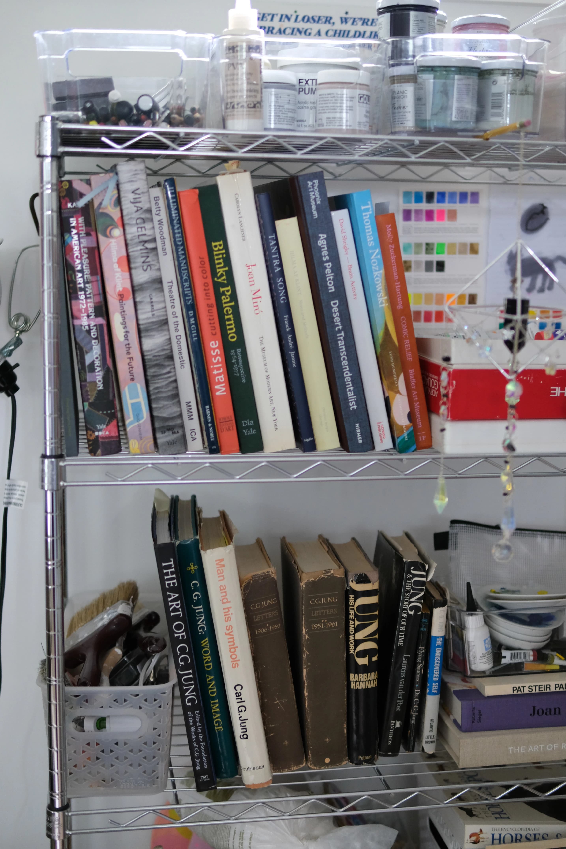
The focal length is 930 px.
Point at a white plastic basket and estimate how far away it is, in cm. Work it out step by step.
Location: (115, 749)
Opposite edges: (108, 795), (146, 596)
Span in pixels = √((146 − 108)² + (795 − 596)²) = 203 px
True span ≈ 23.0 cm
Depth = focal length × true span / span in pixels = 930 × 23.0 / 203 = 105.4 cm
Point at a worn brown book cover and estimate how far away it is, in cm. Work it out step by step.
Location: (271, 656)
Opposite edges: (255, 541), (288, 770)
Span in pixels = √((288 − 255)² + (770 − 541)²) = 231 px
True span ≈ 26.3 cm
Depth = focal length × true span / span in pixels = 930 × 26.3 / 231 = 105.9 cm
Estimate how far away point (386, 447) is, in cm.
105.1
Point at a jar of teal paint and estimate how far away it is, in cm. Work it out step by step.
Location: (446, 92)
Opposite edges: (442, 129), (451, 53)
Span in pixels = √((451 − 442)² + (129 − 53)²) = 77 px
True span ≈ 8.2 cm
Depth = focal length × true span / span in pixels = 930 × 8.2 / 77 = 99.0 cm
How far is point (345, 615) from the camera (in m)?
1.067
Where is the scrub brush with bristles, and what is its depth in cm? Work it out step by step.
Location: (103, 604)
Opposite edges: (67, 628), (137, 584)
Span in pixels = √((137 − 67)² + (628 − 584)²) = 83 px
True span ≈ 10.3 cm
Depth = focal length × true span / span in pixels = 930 × 10.3 / 83 = 115.4 cm
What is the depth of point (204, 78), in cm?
101.0
